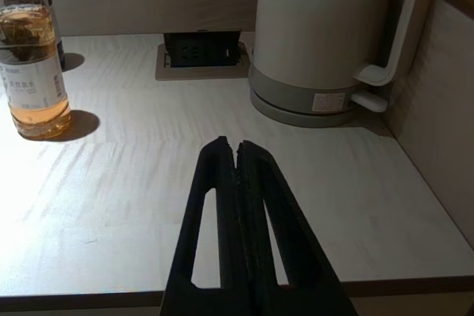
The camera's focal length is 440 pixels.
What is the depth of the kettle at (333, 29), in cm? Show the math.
Actual size ≈ 16.8 cm
Endpoints: (256, 15), (416, 44)
Size in pixels = √((416 − 256)² + (44 − 15)²) = 163 px
Distance from the camera = focal length × actual size ÷ size in pixels = 440 × 16.8 ÷ 163 = 45.3 cm
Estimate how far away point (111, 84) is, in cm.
59.1
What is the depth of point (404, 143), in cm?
45.9
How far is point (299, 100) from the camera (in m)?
0.482
